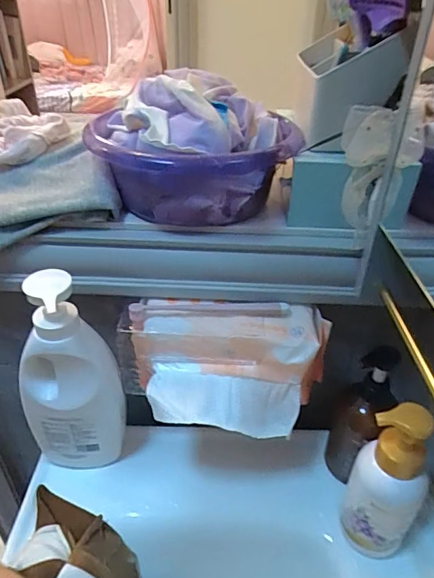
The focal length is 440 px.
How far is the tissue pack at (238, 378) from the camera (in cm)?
51.7
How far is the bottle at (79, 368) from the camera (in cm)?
52.0
